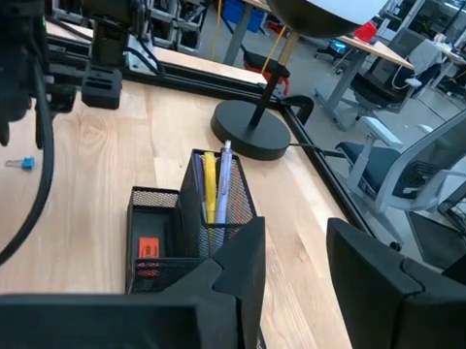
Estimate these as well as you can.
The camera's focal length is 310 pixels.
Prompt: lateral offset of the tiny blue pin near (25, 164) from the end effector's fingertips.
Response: Just about 0.277m to the left.

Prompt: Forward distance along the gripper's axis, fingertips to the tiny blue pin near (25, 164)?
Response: Approximately 0.231m.

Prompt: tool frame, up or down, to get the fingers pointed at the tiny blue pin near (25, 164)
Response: The gripper should go down.

